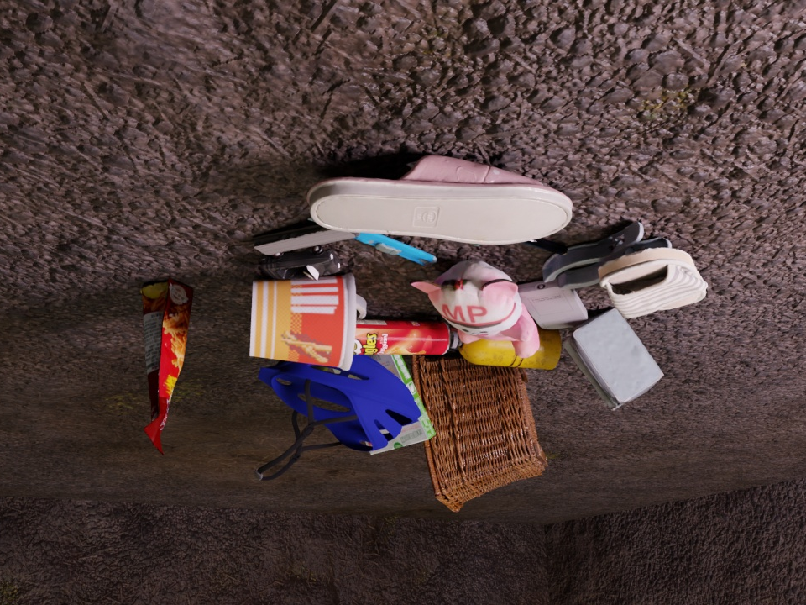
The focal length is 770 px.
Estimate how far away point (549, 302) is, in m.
1.093
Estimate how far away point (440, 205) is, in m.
0.759
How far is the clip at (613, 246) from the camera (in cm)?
94.9
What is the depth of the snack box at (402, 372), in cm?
123.0
